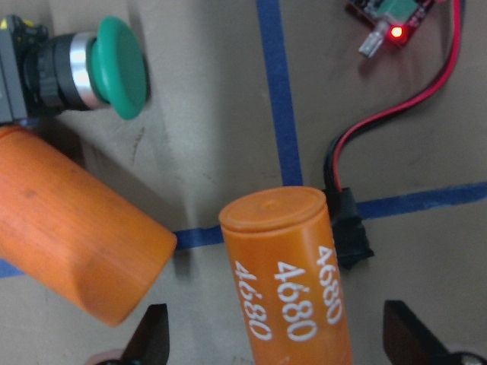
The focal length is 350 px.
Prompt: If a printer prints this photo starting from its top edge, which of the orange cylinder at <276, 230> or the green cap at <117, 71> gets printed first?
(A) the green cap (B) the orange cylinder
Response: A

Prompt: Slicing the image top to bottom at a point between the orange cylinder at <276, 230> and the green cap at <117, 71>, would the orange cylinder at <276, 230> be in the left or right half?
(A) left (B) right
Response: B

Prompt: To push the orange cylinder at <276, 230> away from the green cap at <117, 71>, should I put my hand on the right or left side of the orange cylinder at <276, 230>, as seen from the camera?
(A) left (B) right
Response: A

